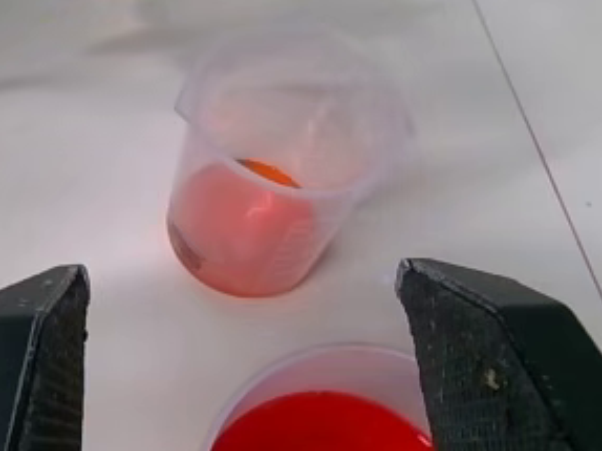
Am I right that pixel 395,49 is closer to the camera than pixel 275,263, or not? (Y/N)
N
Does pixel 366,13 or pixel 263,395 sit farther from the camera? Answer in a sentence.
Pixel 366,13 lies farther out.
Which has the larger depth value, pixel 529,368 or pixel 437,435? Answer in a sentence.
Pixel 437,435 is the more distant one.
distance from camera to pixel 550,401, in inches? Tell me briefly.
Close to 2.7 in.
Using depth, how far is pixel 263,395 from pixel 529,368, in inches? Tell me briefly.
6.0 in or so.
